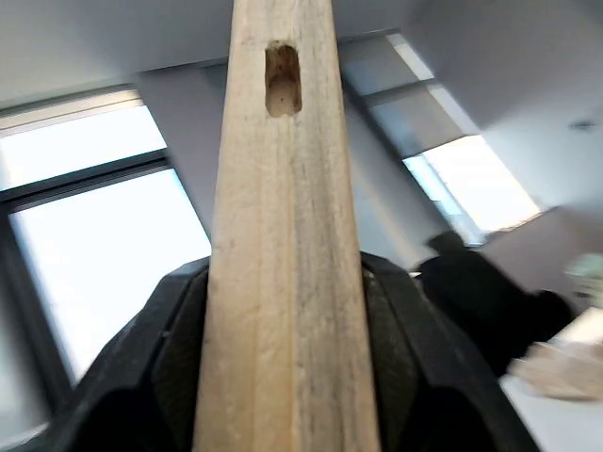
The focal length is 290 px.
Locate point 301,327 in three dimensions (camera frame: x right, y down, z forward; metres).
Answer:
(0.002, 0.020, 0.067)

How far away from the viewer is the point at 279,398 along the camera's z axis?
0.063 m

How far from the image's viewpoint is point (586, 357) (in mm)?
534

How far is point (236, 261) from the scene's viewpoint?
7.4 centimetres

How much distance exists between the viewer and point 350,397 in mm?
62

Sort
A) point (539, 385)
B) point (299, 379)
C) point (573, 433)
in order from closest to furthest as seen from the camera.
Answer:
point (299, 379), point (573, 433), point (539, 385)

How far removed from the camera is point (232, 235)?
0.253 ft

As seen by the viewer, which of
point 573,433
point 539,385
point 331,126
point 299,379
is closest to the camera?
point 299,379

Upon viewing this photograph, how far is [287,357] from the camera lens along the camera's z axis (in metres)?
0.065

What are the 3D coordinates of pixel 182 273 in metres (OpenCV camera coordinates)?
(-0.029, 0.008, 0.074)

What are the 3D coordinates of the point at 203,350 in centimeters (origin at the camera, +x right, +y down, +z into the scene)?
(-2.2, 2.6, 6.8)

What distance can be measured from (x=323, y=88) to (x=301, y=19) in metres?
0.031

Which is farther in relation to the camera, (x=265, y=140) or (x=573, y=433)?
(x=573, y=433)

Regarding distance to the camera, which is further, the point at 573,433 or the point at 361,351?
the point at 573,433

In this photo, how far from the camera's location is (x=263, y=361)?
0.215 ft

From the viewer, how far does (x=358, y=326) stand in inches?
2.61

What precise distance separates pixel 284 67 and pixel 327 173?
46 mm

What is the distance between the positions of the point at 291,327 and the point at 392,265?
1.18 inches

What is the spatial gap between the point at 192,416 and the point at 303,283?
39mm

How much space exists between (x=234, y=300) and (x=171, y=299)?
1.4cm

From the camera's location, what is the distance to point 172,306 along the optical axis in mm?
63

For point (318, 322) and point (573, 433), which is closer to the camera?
point (318, 322)

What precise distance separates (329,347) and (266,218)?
0.036m
